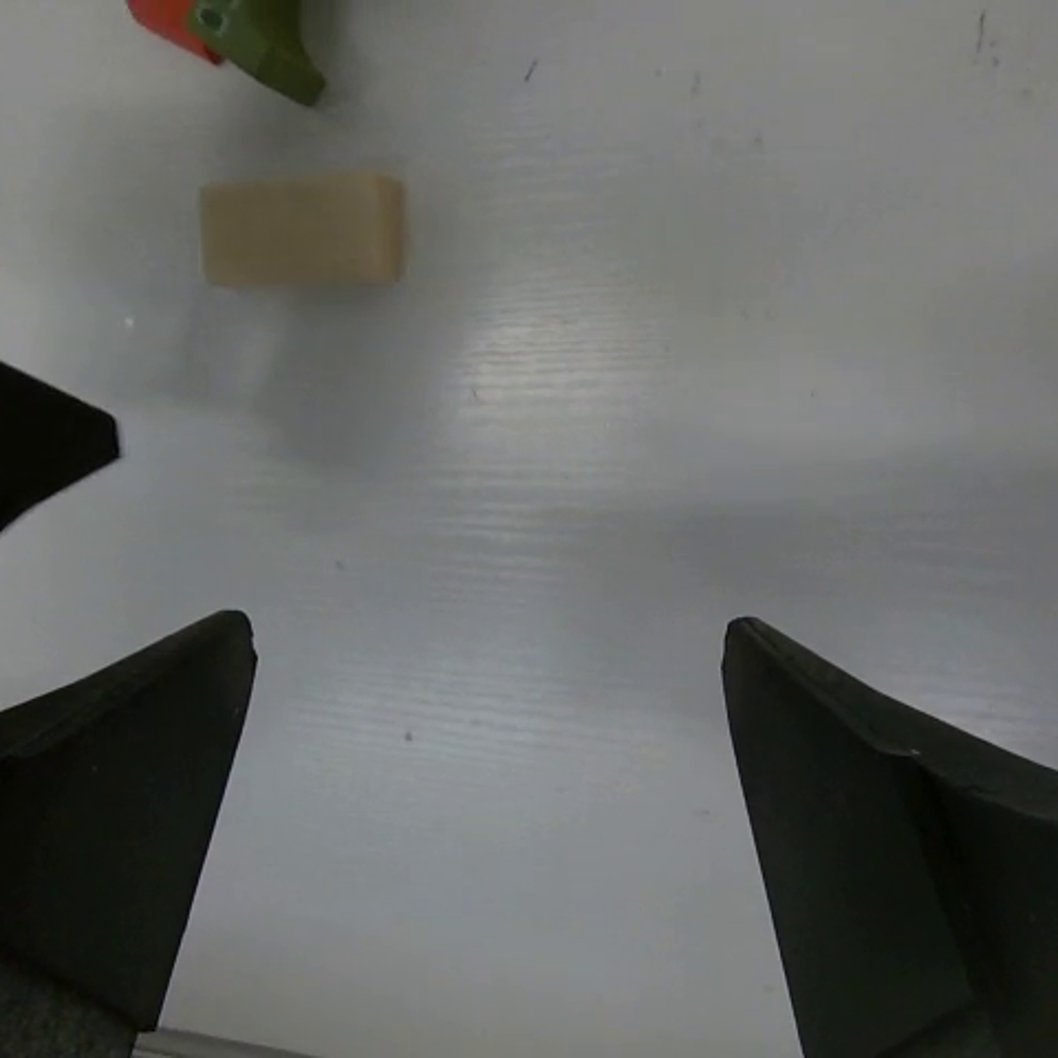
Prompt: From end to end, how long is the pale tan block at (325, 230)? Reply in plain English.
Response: Measured end to end, the pale tan block at (325, 230) is approximately 6.3 cm.

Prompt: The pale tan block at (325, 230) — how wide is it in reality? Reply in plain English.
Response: The estimated width of the pale tan block at (325, 230) is 3.0 cm.

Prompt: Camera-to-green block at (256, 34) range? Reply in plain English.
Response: The distance from the camera to the green block at (256, 34) comes out to 23.1 cm.

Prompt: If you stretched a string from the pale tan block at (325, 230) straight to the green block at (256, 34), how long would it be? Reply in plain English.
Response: The real-world distance between the pale tan block at (325, 230) and the green block at (256, 34) is approximately 5.3 cm.

